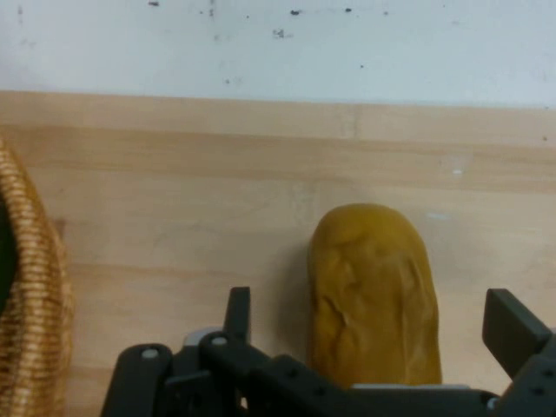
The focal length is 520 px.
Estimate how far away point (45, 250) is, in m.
0.183
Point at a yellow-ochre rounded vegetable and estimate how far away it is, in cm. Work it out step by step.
Location: (375, 307)
Edge pixels: (312, 297), (434, 292)
Apparent span = sqrt((434 - 312)**2 + (297 - 292)**2) = 122 px
Real span ~ 4.6 cm
Depth = focal length * real span / apparent span = 520 * 4.6 / 122 = 19.6 cm
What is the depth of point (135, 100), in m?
0.286
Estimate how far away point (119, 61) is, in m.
0.298
